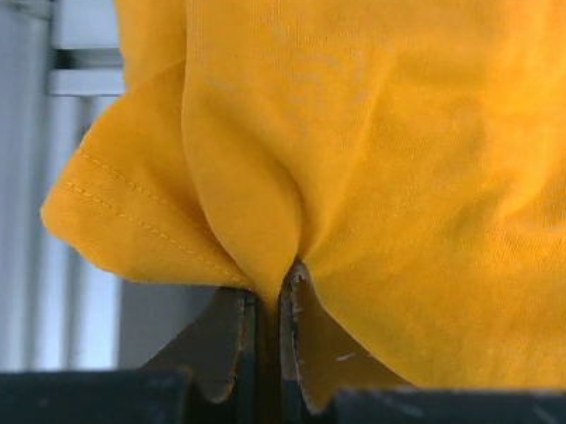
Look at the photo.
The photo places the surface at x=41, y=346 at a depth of 24 cm.
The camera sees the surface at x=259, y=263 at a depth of 12 cm.
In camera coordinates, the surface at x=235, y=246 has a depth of 12 cm.
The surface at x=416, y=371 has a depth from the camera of 15 cm.
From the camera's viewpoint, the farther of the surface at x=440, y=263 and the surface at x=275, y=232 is the surface at x=440, y=263.
